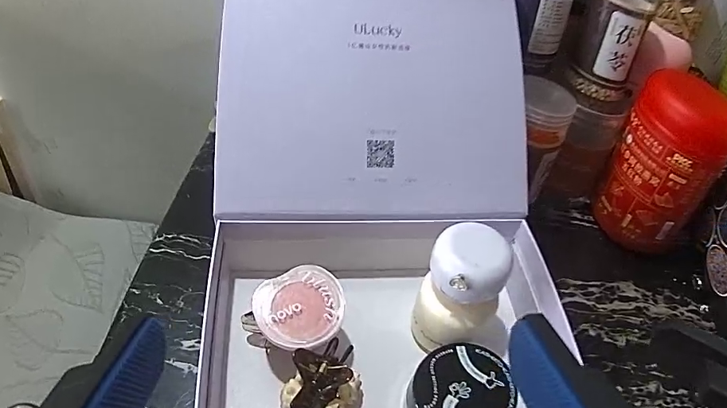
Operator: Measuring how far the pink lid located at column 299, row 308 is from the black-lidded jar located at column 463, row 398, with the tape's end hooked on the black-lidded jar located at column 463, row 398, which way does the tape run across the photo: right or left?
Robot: left
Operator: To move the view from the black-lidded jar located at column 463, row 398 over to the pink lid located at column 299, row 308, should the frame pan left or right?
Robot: left
